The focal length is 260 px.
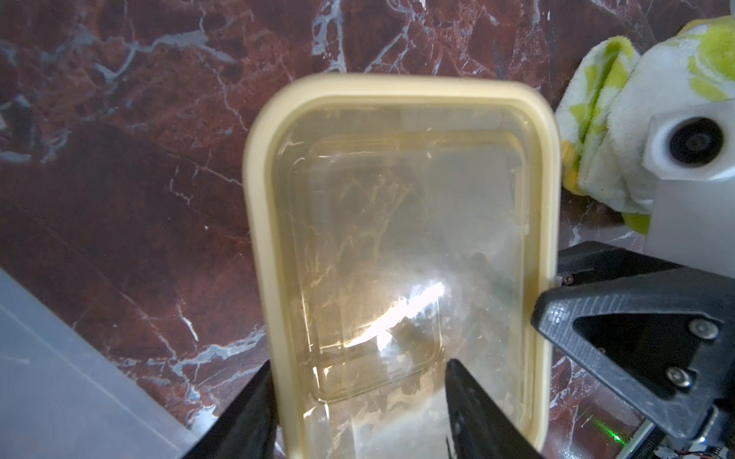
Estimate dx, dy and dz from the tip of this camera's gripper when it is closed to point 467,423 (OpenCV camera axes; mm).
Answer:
(30, 4, -19)

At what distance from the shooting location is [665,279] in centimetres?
10.7

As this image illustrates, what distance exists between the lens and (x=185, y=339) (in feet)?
0.424

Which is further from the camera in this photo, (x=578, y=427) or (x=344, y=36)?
(x=578, y=427)

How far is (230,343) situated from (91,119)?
0.370 feet

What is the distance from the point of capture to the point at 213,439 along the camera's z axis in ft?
0.202

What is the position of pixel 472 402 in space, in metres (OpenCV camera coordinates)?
(0.030, 0.046, 0.072)

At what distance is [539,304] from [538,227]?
1.29 inches

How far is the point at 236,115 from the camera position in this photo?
0.124 m

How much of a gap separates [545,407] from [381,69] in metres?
0.188

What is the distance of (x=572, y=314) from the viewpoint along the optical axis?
0.355ft

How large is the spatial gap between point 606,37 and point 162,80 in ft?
0.998

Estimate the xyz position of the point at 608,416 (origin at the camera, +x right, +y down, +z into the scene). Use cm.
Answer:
(26.1, 18.9, 27.5)

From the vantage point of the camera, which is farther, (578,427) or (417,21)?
(578,427)

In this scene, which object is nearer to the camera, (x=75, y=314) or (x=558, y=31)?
(x=75, y=314)

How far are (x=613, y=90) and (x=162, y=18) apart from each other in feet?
0.891

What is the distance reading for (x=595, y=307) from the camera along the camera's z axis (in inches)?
4.21

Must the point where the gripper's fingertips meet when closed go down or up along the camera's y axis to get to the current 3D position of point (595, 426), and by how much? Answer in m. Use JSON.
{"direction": "down", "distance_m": 0.145}

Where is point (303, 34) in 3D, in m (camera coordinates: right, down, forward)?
(-0.031, -0.092, 0.130)

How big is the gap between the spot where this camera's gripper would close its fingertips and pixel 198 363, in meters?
0.095

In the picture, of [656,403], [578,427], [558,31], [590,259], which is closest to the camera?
[656,403]

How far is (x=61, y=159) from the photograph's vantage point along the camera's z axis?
10.5 cm

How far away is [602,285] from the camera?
0.361ft

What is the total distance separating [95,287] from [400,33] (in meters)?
0.193

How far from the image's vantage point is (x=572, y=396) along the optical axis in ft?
0.814

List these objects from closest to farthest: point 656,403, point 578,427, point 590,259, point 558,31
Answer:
point 656,403, point 590,259, point 558,31, point 578,427

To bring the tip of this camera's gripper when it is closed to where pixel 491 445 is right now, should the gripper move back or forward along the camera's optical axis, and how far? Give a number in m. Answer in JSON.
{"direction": "back", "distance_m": 0.034}
